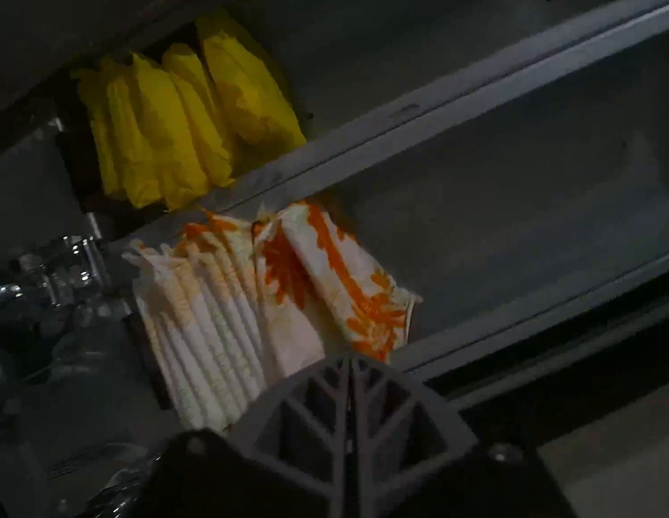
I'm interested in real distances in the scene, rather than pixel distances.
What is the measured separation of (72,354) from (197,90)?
160 millimetres

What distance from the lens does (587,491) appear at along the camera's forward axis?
0.23 metres

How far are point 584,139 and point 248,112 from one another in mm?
220

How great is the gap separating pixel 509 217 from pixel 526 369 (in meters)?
0.12

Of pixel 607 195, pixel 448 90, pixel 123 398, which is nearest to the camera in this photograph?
pixel 448 90

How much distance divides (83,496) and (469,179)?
0.994 feet

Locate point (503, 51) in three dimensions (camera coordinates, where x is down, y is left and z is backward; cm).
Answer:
(-10.4, -8.4, -20.3)

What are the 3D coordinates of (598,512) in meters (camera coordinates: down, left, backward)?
(0.154, -0.157, -0.232)

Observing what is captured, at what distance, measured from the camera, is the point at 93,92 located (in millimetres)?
236

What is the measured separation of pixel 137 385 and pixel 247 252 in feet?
0.32

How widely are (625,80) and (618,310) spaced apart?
0.563 ft

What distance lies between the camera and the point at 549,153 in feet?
0.91

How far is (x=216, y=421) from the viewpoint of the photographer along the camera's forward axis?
0.675 feet

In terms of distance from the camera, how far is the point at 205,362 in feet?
0.68

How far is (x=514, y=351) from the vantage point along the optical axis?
0.697ft

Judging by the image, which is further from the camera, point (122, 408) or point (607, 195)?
point (607, 195)

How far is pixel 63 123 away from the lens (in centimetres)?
23.7

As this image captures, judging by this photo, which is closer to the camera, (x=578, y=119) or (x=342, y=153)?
(x=342, y=153)

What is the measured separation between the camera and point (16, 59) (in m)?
0.23

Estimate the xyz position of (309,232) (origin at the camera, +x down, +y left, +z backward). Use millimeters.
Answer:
(-13, 13, -210)

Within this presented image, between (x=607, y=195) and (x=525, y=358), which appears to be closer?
(x=525, y=358)

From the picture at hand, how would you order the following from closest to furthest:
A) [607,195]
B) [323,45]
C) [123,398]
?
1. [123,398]
2. [607,195]
3. [323,45]

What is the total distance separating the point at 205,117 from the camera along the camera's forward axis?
225 millimetres
